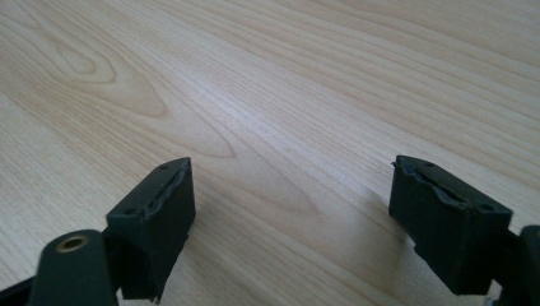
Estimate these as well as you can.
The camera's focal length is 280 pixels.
Answer this for the image: the spot at (352,255) closer to the camera than the spot at (170,216)? True or false? -> False.
Which one is farther, camera-wise: the spot at (164,45) or the spot at (457,223)? -> The spot at (164,45).
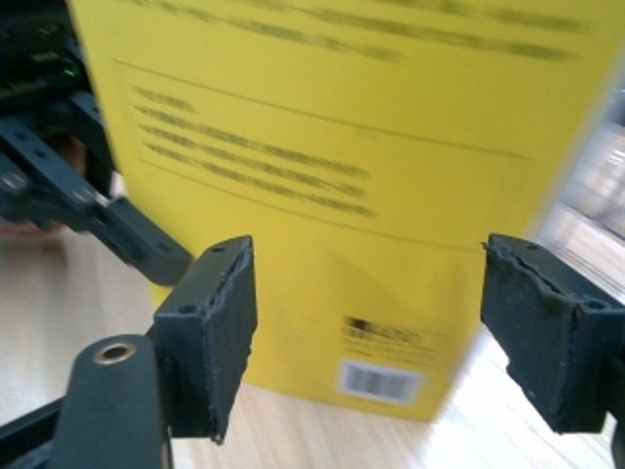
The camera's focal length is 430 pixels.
Answer this for the image: the spot at (393,372) closer to the camera than the spot at (90,237)? True or false? -> True.
Which one is farther, camera-wise: the spot at (233,217) or the spot at (315,65)? -> The spot at (233,217).
